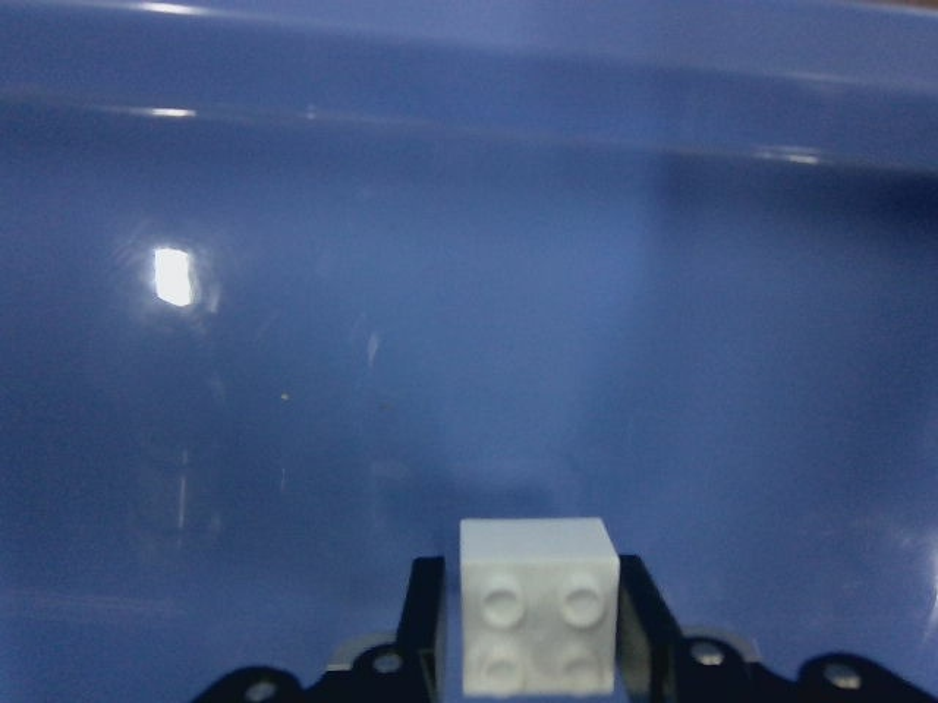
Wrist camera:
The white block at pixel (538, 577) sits 1 inch from the gripper's fingertips.
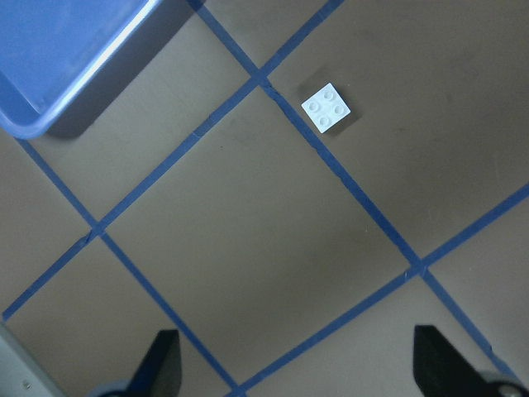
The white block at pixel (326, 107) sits 9 inches from the gripper's fingertips.
